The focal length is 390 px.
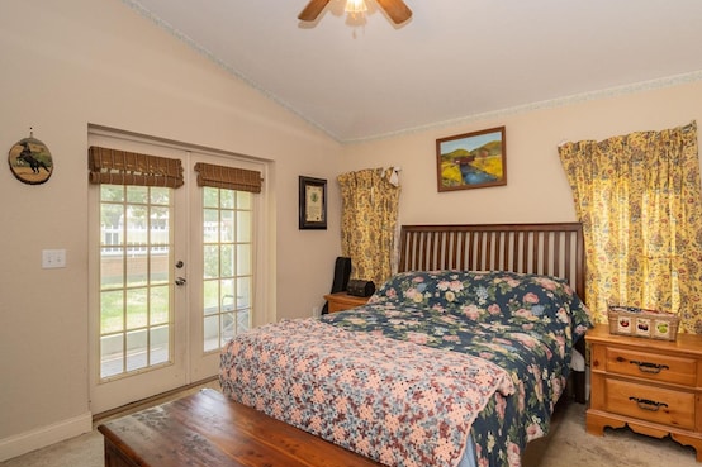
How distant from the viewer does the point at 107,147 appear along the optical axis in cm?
288

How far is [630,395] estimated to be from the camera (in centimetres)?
228

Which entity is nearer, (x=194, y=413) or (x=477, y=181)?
(x=194, y=413)

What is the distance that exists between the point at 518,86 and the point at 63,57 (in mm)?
3175

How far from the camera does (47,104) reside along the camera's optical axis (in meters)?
2.53

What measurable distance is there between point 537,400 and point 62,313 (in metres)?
2.86

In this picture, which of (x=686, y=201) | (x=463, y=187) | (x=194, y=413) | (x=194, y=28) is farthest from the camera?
(x=463, y=187)

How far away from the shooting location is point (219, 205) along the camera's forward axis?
3577 millimetres

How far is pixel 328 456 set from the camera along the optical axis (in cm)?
146

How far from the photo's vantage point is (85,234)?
2.67 meters

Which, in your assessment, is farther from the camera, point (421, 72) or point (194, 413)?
point (421, 72)

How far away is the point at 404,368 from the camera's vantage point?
1598 millimetres

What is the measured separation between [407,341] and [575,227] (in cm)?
179

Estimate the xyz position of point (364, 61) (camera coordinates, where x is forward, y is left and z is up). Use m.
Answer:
(3.09, -0.11, 1.34)

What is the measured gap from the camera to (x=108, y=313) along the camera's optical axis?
2914mm

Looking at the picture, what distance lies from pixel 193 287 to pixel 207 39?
2.00 metres

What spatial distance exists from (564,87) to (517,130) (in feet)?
1.53

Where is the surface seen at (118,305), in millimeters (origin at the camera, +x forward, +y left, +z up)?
(2961, 1731, -543)

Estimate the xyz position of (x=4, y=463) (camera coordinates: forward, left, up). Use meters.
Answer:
(2.25, 1.97, -1.32)

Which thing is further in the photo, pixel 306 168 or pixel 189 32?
pixel 306 168

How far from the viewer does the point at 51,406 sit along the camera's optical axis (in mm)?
2486

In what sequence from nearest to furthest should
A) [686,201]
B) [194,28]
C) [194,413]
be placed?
1. [194,413]
2. [686,201]
3. [194,28]

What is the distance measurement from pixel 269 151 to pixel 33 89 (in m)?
1.75
